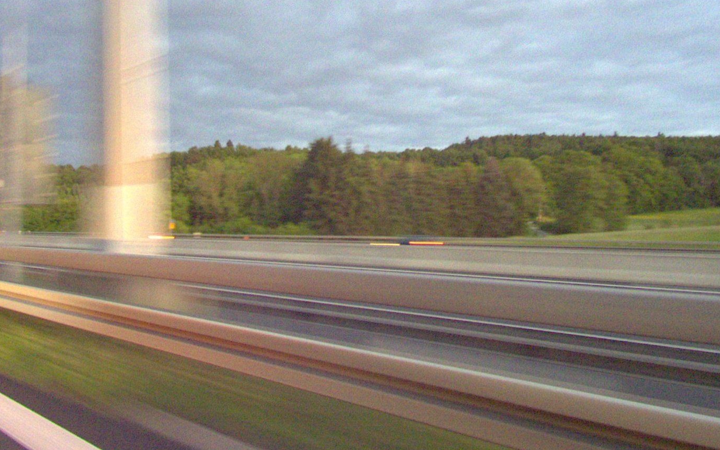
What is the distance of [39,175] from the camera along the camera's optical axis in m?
10.5

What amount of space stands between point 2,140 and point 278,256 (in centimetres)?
1585

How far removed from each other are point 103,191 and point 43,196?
4.34 metres

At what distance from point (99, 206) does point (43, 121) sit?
4.68 metres

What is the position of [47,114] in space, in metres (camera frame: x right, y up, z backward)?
(-6.76, 2.31, -10.60)

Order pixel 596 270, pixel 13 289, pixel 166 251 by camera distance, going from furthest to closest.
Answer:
1. pixel 166 251
2. pixel 596 270
3. pixel 13 289

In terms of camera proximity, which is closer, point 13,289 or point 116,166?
point 116,166

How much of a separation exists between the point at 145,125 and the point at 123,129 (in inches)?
16.0

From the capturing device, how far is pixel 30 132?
10309 millimetres

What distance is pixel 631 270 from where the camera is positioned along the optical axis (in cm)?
1659

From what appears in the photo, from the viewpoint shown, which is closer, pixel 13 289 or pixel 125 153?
pixel 125 153

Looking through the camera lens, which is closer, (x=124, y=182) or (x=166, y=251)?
(x=124, y=182)

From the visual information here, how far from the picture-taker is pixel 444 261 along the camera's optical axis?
20.1 meters

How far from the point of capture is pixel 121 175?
23.2 feet

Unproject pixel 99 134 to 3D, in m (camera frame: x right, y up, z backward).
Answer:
(-3.90, 1.31, -7.44)

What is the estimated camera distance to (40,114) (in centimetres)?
1049

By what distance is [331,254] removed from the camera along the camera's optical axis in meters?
23.1

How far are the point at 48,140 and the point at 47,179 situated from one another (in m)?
0.84

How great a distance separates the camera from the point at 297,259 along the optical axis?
24.1 metres

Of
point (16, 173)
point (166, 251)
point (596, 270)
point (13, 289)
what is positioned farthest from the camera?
point (166, 251)

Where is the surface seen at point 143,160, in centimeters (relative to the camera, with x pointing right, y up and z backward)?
(-315, 91, -731)

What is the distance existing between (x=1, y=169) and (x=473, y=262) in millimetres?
14950

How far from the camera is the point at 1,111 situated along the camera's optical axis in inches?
389
